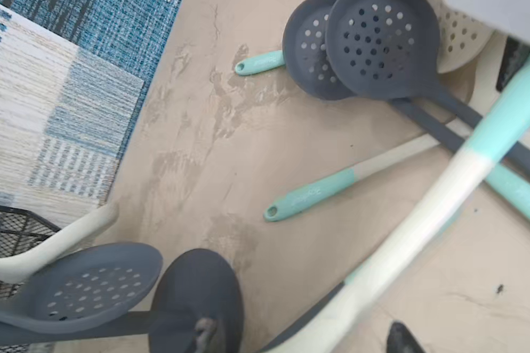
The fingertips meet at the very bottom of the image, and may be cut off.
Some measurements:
Query: How far do I shift left or right to line up with the handle located at [293, 203]? A rough figure will do.
Result: 10 millimetres to the left
Query: How much farther forward along the approach axis is the handle located at [293, 203] than the fingertips?
[A] 229 millimetres
[B] 324 millimetres
Result: A
